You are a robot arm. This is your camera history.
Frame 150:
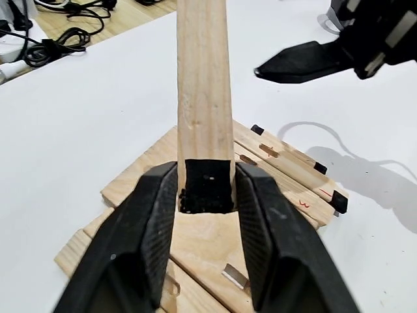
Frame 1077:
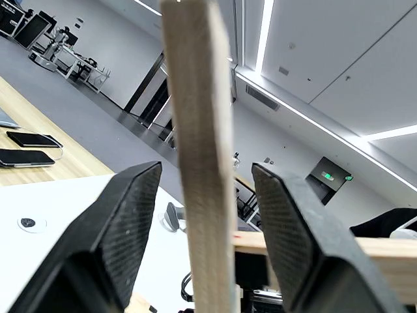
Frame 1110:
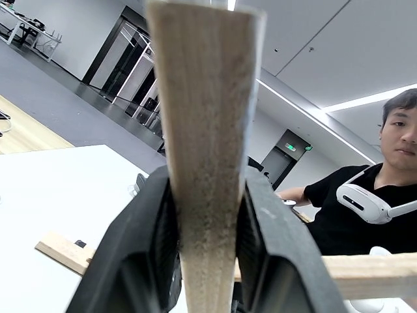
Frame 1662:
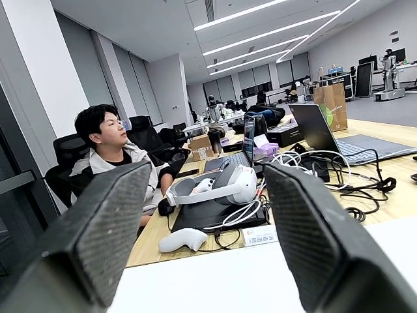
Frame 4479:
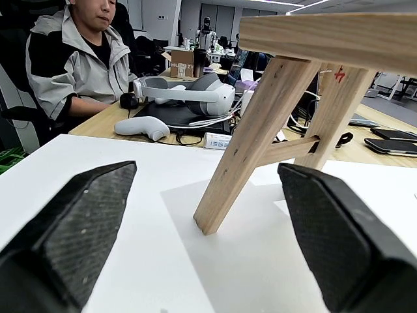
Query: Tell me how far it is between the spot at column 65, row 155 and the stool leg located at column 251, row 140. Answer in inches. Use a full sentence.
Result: Taking depth into account, the spot at column 65, row 155 and the stool leg located at column 251, row 140 are 14.0 inches apart.
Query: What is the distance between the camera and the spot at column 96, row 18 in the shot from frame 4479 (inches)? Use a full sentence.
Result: The image puts the spot at column 96, row 18 in the shot from frame 4479 at a depth of 31.0 inches.
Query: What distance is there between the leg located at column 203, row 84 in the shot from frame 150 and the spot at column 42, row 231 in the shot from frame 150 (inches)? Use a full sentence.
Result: As the crow flies, the leg located at column 203, row 84 in the shot from frame 150 to the spot at column 42, row 231 in the shot from frame 150 is 10.3 inches.
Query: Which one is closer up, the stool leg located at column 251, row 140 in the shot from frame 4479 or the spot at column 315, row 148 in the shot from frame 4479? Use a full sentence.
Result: Of the stool leg located at column 251, row 140 in the shot from frame 4479 and the spot at column 315, row 148 in the shot from frame 4479, the lower depth value goes to the stool leg located at column 251, row 140 in the shot from frame 4479.
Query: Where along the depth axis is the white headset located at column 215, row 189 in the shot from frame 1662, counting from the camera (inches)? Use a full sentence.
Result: The white headset located at column 215, row 189 in the shot from frame 1662 lies at roughly 22.4 inches from the camera.
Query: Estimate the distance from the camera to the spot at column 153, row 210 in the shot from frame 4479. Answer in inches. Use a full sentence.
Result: Relative to the camera, the spot at column 153, row 210 in the shot from frame 4479 sits at a depth of 10.8 inches.
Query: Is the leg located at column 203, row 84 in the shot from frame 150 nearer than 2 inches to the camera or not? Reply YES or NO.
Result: NO.
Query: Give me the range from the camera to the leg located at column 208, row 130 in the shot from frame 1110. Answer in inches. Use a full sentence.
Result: The leg located at column 208, row 130 in the shot from frame 1110 lies at roughly 2.2 inches from the camera.
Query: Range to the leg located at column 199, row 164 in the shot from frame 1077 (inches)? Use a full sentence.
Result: The distance between the lens and the leg located at column 199, row 164 in the shot from frame 1077 is 3.0 inches.
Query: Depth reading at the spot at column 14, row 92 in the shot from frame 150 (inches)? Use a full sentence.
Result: The distance from the camera to the spot at column 14, row 92 in the shot from frame 150 is 12.8 inches.
